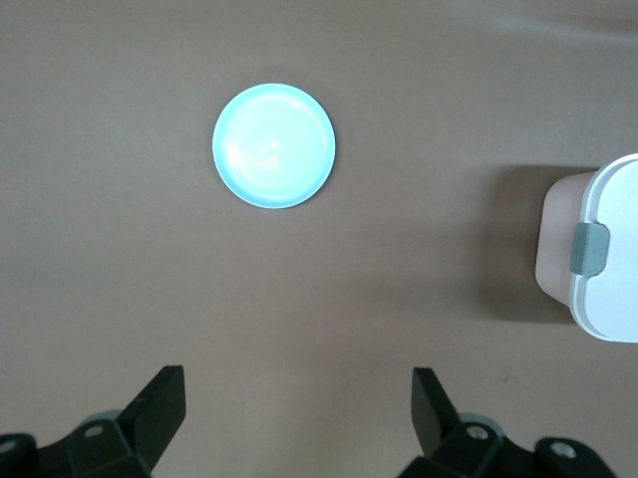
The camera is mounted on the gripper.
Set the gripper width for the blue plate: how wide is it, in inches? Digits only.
7.2
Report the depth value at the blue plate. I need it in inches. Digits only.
23.3
